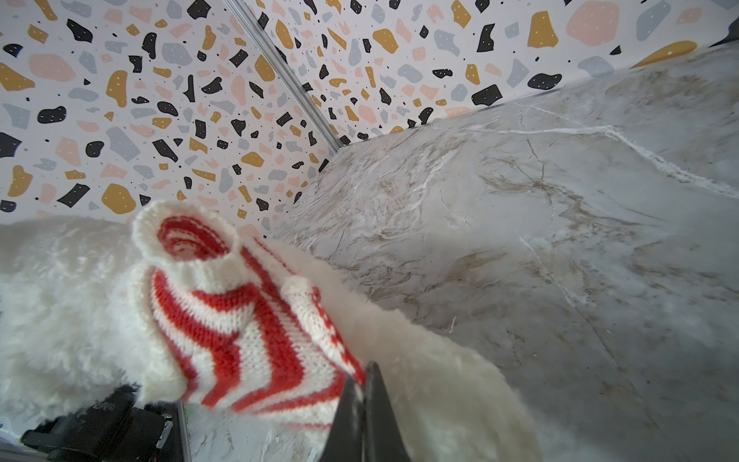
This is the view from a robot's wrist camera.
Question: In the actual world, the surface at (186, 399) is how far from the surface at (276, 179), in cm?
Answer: approximately 78.0 centimeters

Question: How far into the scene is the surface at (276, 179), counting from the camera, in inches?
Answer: approximately 32.5 inches

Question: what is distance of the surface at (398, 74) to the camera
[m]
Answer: approximately 0.603 meters

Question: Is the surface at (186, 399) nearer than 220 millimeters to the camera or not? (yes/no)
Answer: yes

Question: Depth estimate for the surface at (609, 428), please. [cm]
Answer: approximately 16.5 centimeters

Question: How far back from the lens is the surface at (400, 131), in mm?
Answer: approximately 683 millimeters

